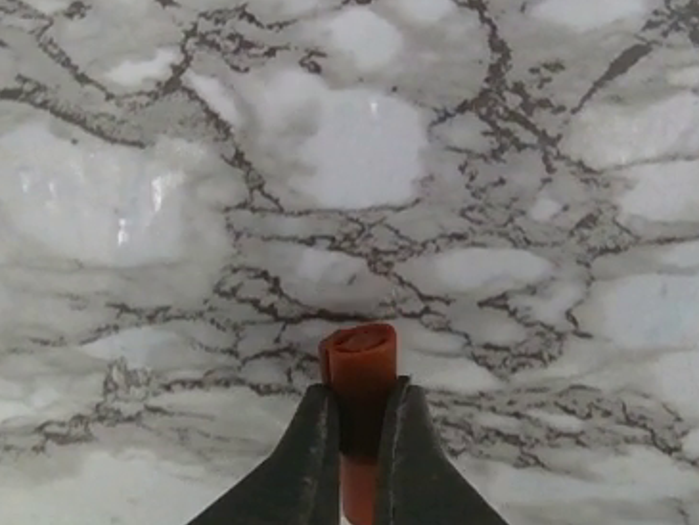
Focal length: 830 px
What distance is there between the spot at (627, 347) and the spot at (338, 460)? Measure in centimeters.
They're about 7.5 cm apart.

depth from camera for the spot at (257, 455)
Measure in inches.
Roughly 6.5 in.

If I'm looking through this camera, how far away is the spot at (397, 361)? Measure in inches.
I'd estimate 5.6 in.

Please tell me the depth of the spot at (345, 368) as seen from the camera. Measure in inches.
About 5.4 in.

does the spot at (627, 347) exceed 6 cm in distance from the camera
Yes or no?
Yes

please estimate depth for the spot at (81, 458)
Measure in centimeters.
About 16.6 cm from the camera.

